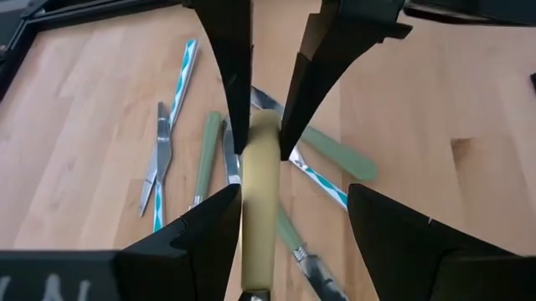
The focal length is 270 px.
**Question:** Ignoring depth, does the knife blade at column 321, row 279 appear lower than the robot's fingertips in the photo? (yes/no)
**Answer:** yes

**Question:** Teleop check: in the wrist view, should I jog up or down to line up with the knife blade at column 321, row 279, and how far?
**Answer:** down by 11.2 cm

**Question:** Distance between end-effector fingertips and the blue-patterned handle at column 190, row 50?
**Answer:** 32.3 cm

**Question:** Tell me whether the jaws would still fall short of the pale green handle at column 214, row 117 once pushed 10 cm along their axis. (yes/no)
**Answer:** yes

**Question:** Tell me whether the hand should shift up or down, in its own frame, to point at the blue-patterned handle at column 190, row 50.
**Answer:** up

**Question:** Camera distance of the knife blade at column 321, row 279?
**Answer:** 21.5 cm

